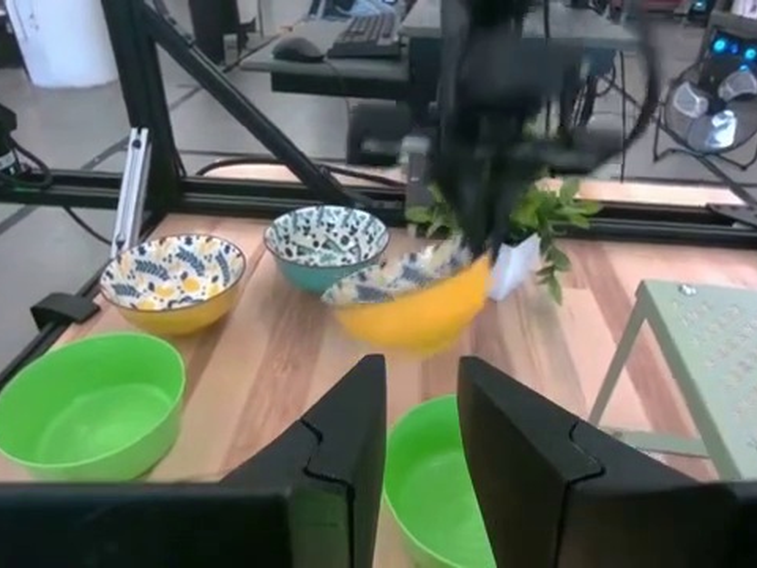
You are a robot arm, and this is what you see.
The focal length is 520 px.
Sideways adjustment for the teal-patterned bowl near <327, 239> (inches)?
Left: 2.4 in

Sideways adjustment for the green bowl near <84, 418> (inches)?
Left: 8.8 in

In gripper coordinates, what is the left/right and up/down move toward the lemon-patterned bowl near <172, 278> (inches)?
Left: 8.0 in, down: 4.2 in

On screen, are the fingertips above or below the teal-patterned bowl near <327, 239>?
Below

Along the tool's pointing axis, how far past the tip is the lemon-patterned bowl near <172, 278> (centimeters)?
~36.5 cm

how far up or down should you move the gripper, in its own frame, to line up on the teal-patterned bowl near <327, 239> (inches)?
Down: 3.4 in

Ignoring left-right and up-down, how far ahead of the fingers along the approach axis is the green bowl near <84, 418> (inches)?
~8.7 in

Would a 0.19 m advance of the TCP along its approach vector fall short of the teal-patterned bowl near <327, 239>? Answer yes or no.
Yes

